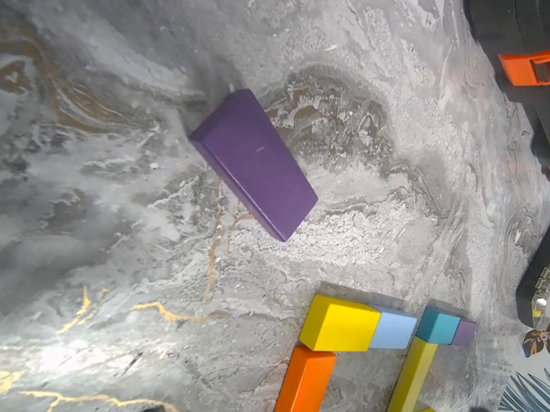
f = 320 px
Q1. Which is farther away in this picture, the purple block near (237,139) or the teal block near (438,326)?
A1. the teal block

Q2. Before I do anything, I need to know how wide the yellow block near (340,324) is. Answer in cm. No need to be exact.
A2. 3 cm

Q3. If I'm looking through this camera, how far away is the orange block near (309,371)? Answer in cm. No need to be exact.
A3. 20 cm

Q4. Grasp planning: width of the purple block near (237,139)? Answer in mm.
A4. 30 mm

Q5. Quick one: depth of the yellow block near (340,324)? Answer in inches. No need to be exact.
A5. 8 in

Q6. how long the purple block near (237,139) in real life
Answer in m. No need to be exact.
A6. 0.06 m

